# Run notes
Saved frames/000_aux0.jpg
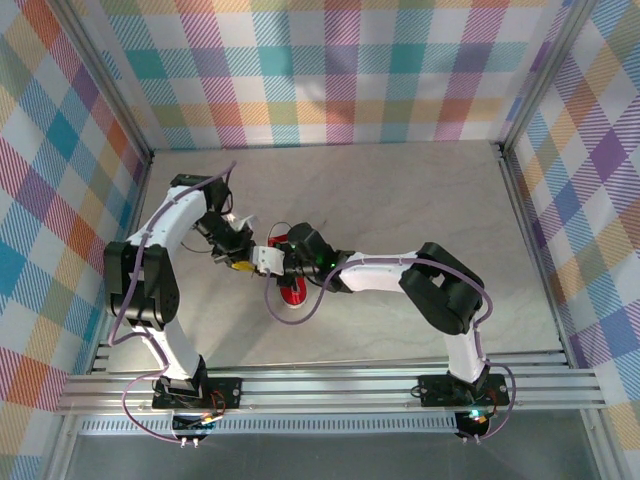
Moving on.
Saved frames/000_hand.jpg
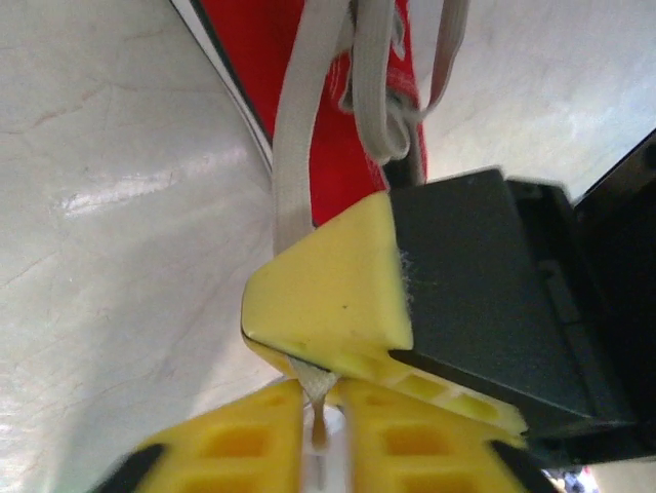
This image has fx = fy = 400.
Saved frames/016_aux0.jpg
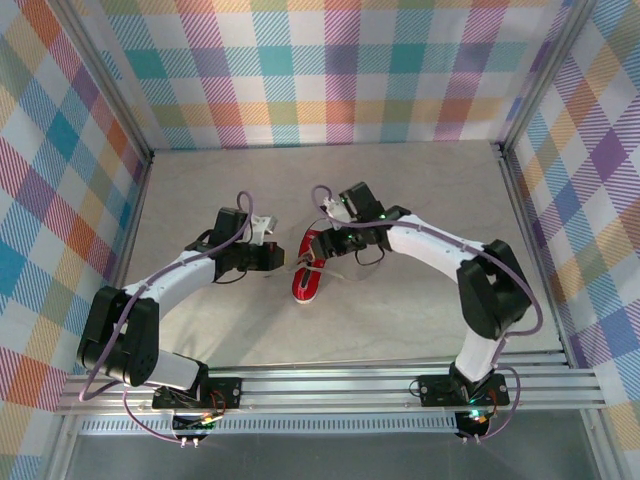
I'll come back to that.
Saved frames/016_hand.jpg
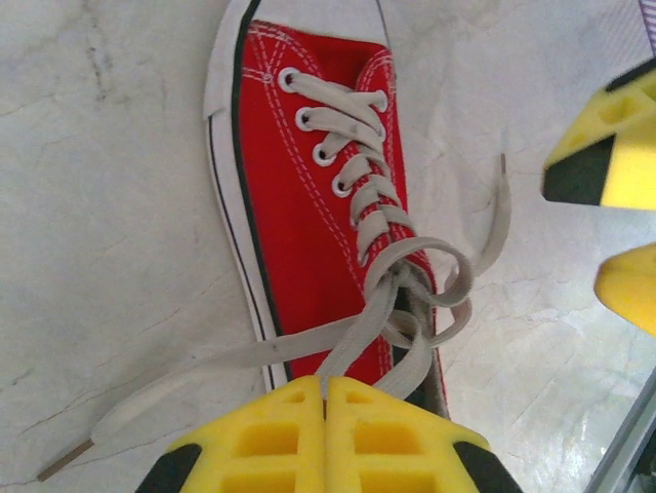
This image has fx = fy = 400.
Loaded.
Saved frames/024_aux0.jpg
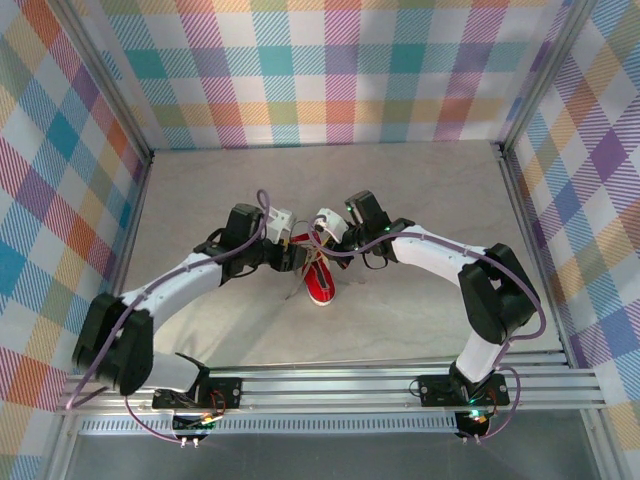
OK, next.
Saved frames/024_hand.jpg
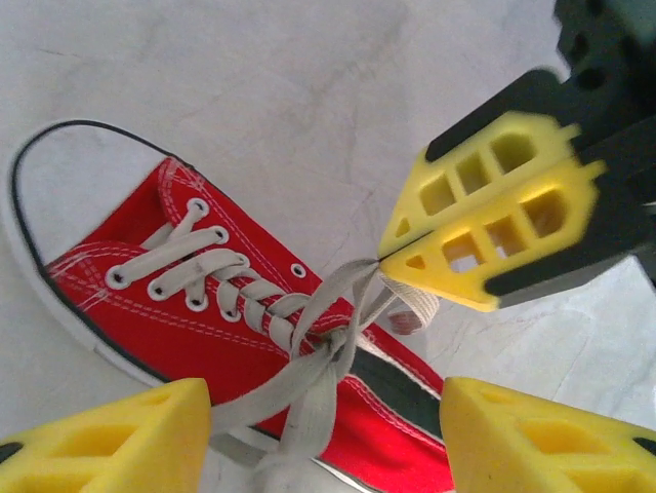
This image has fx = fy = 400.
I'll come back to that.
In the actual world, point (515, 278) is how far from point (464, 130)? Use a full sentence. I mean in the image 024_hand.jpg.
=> The real-world distance between point (515, 278) and point (464, 130) is approximately 4.4 cm.
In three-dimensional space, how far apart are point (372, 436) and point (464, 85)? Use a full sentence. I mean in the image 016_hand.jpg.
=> The distance from point (372, 436) to point (464, 85) is 27.8 cm.
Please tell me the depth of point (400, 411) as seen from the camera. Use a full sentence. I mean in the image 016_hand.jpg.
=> Point (400, 411) appears at a camera distance of 7.3 cm.
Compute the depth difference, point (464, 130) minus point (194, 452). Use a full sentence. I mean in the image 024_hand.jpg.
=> The depth of point (464, 130) exceeds that of point (194, 452) by 3.1 cm.
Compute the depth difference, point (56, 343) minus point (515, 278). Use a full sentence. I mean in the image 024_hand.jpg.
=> Relative to the camera, point (56, 343) is deeper than point (515, 278) by 7.5 cm.
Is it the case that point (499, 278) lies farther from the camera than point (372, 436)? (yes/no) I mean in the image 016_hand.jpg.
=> Yes.
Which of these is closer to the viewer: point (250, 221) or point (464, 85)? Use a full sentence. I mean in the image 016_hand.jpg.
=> Weighing point (250, 221) against point (464, 85) for camera distance, the nearer is point (250, 221).
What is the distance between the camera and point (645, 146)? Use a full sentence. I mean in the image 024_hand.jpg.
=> Along the camera's viewing axis, point (645, 146) is 8.7 cm out.
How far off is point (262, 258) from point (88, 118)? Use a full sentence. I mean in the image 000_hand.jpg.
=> Point (88, 118) and point (262, 258) are 11.5 cm apart.
